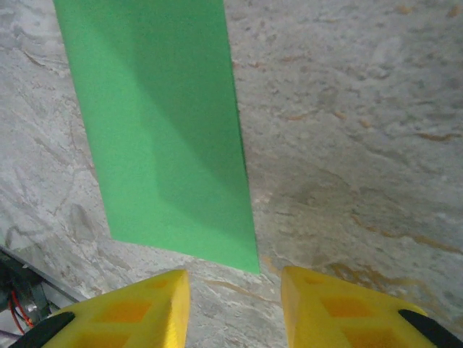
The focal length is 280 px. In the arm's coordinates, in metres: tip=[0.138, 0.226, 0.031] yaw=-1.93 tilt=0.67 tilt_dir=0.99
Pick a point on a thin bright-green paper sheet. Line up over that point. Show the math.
Thin bright-green paper sheet: pixel (150, 61)
Going straight down, the gripper lands at: (264, 256)
Offset right in the picture ≈ -0.051 m
Offset up in the picture ≈ 0.071 m
Picture right, in the arm's axes = (cos(yaw), sin(yaw)) = (cos(-1.93), sin(-1.93)) = (-0.352, -0.936)
Picture up, in the arm's axes = (-sin(yaw), cos(yaw)) = (0.936, -0.352)
Move = offset right × picture right + offset up × picture up = -0.051 × (-0.352, -0.936) + 0.071 × (0.936, -0.352) = (0.084, 0.023) m
New position = tip + move = (0.138, 0.226) + (0.084, 0.023) = (0.222, 0.249) m
Length of the move = √(0.084² + 0.023²) = 0.087 m
Lined up before moving (within 0.02 m)? 0.087 ≥ 0.02, so no
